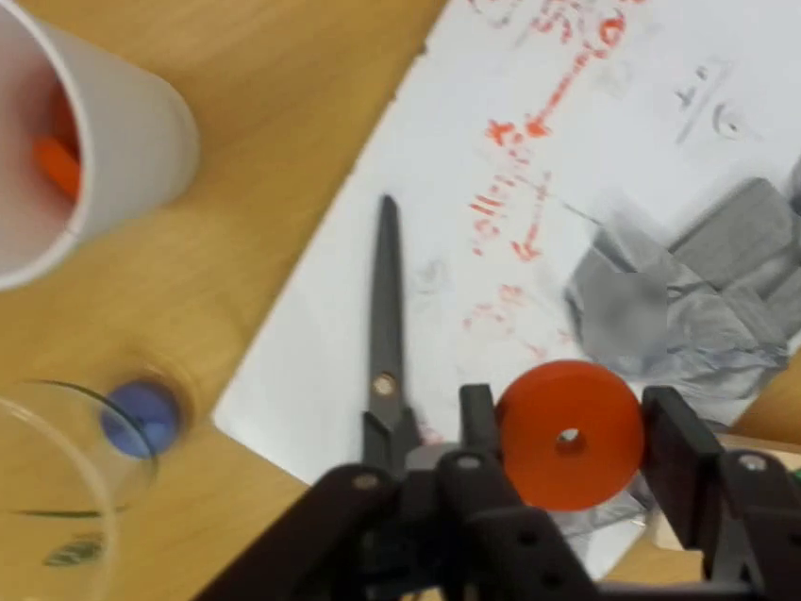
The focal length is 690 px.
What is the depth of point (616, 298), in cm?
29.5
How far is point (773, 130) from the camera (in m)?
0.279
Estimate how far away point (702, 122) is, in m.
0.280
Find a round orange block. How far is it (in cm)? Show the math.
Position in the image: (569, 415)
Endpoints: (560, 360), (583, 509)
Span in the image = sqrt((583 - 560)^2 + (509 - 360)^2) = 151 px
True span ≈ 3.6 cm
Distance = focal length * true span / span in the image = 690 * 3.6 / 151 = 16.5 cm
